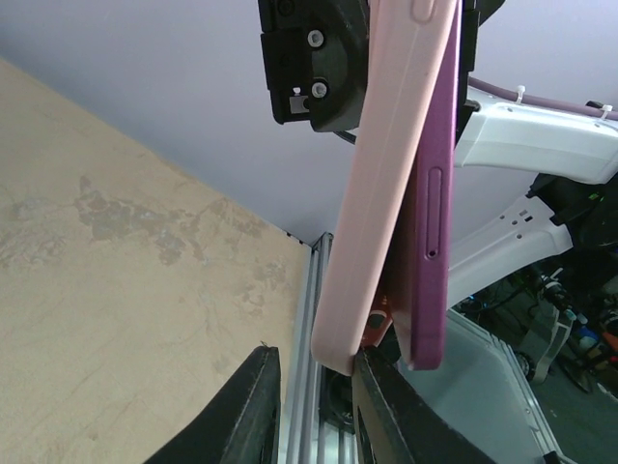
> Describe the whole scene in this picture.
A dark gripper at the bottom edge reaches towards a pale pink slab and a purple slab, which hang down from above. On the left is a beige surface with worn patches, next to a plain grey area. White and black robot arm parts are on the right, with metal rails below and a dim, cluttered floor area beyond.
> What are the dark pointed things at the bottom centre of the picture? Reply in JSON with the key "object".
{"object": "gripper fingers"}
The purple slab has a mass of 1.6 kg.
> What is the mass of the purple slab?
The purple slab has a mass of 1.6 kg.
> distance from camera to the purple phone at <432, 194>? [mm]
About 76 mm.
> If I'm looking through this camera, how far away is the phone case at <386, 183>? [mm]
About 72 mm.
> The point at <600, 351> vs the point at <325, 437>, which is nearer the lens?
The point at <325, 437>.
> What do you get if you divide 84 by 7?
Dividing 84 by 7 gives 12.
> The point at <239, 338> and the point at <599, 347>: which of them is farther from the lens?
The point at <599, 347>.
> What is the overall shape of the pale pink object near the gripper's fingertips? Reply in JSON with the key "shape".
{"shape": "long, thin bar with rounded corners"}
